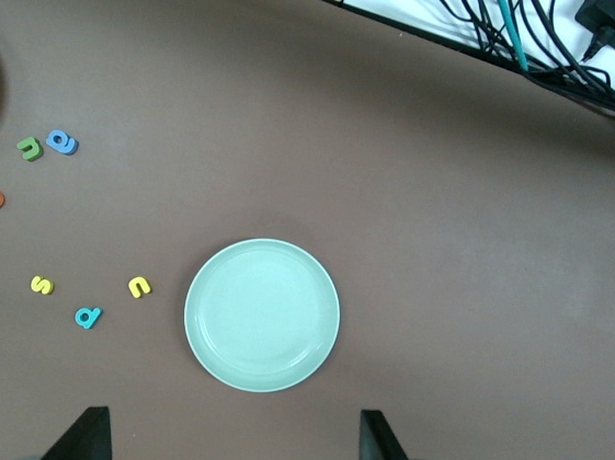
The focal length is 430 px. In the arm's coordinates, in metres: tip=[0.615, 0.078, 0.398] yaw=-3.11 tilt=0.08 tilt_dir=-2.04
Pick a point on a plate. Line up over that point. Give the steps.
Plate: pixel (262, 303)
Where the gripper would land: (243, 297)
Gap right in the image ≈ 0.025 m
Gap up in the image ≈ -0.009 m
Image right, in the arm's axes = (cos(yaw), sin(yaw)) = (cos(-3.11), sin(-3.11)) = (-1.000, -0.032)
Image up, in the arm's axes = (-sin(yaw), cos(yaw)) = (0.032, -1.000)
Move = gap right × image right + gap up × image up = 0.025 × (-1.000, -0.032) + (-0.009) × (0.032, -1.000) = (-0.025, 0.008) m
New position = tip + move = (0.615, 0.078) + (-0.025, 0.008) = (0.590, 0.086) m
Distance to move = √((-0.025)² + 0.008²) = 0.026 m
Lined up already (within 0.02 m)? 0.026 ≥ 0.02, so no
